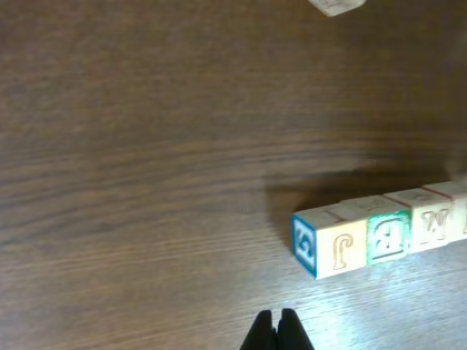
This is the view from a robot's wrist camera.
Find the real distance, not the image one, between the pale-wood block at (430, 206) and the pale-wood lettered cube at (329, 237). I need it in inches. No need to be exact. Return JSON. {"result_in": 3}
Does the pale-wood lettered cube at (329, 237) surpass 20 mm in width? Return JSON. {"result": true}
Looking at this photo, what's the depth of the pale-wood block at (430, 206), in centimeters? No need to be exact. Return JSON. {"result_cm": 21}
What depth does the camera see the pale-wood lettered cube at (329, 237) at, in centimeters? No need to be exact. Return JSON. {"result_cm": 19}
